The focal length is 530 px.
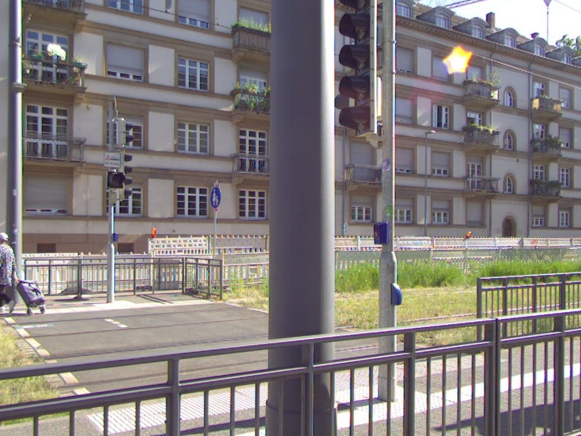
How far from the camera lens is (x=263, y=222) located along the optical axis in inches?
108

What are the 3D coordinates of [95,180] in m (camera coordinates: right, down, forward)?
(-9.11, -1.67, 23.96)

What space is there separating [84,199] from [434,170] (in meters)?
24.2

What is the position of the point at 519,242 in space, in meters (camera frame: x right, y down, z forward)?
(11.33, 1.18, 27.75)

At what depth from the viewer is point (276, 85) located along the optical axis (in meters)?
2.67

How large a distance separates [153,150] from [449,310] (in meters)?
18.6

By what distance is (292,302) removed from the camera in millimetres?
11412

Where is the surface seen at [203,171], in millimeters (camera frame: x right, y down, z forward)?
(-4532, -2319, 27186)

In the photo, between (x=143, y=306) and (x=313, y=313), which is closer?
(x=313, y=313)

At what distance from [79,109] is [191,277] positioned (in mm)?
13515

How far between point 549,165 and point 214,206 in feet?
128

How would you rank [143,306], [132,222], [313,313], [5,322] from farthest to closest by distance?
[132,222]
[143,306]
[313,313]
[5,322]

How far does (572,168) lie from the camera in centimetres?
4762

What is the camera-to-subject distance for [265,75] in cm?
271

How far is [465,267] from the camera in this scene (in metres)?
20.9

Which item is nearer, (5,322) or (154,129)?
(5,322)

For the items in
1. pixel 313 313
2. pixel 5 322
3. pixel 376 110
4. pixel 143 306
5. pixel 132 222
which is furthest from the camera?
pixel 132 222

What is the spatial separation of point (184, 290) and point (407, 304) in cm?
570

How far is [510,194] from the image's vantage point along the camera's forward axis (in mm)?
42594

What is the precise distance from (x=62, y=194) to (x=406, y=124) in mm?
22598

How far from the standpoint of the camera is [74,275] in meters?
14.6

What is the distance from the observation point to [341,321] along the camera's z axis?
31.1 ft

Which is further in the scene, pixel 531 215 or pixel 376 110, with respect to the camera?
pixel 531 215
